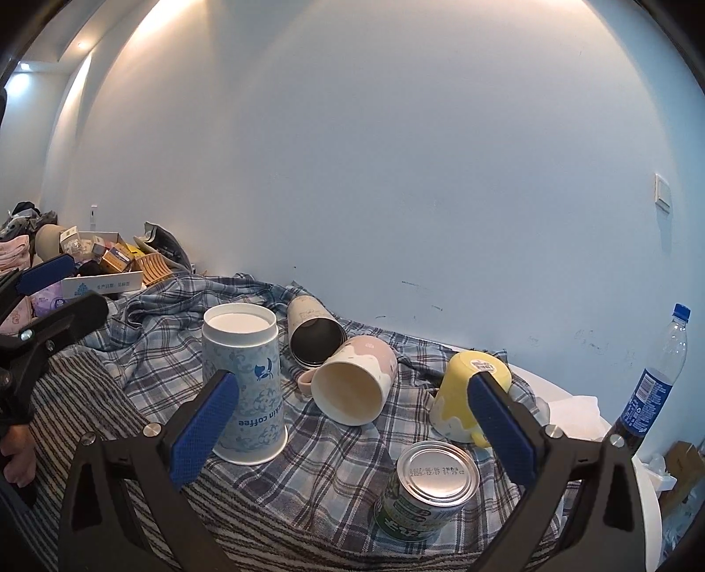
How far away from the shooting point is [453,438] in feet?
0.90

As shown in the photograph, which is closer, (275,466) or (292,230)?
(275,466)

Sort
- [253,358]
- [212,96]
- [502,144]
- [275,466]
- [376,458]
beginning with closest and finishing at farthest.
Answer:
[253,358] < [275,466] < [376,458] < [502,144] < [212,96]

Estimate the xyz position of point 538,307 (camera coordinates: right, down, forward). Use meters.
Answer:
(0.417, 0.030, 0.497)

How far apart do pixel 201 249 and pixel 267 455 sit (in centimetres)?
63.4

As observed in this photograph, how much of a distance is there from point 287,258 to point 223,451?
1.556 ft

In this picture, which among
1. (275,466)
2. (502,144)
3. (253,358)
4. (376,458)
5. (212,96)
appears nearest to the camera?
(253,358)

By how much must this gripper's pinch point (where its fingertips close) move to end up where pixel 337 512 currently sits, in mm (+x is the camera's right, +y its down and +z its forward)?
(-13, 145, 42)

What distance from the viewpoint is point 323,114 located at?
1.690 ft

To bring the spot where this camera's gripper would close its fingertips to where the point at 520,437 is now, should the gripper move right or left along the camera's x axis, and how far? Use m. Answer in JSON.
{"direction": "right", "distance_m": 0.052}

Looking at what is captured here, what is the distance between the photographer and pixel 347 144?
522 mm

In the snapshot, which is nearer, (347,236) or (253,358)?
(253,358)

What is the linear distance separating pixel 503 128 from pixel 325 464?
658 millimetres

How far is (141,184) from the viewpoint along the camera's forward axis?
0.69m

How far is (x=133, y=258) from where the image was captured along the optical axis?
0.43 meters

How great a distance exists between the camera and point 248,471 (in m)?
0.19

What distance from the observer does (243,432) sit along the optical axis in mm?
194

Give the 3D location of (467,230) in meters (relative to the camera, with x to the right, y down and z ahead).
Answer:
(0.237, -0.130, 0.506)

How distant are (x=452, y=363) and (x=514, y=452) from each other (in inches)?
9.62

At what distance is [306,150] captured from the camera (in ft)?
1.79

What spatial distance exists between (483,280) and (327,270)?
0.34 meters

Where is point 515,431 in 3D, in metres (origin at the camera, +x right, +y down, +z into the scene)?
(0.053, 0.045, 0.067)

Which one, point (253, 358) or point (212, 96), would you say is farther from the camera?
point (212, 96)

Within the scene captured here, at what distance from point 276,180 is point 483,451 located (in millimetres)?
648

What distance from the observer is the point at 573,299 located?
46.8cm

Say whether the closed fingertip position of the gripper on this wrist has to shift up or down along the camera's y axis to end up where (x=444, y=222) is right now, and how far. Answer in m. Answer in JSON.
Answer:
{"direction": "up", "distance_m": 0.182}

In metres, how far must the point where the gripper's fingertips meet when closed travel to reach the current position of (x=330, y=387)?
0.17
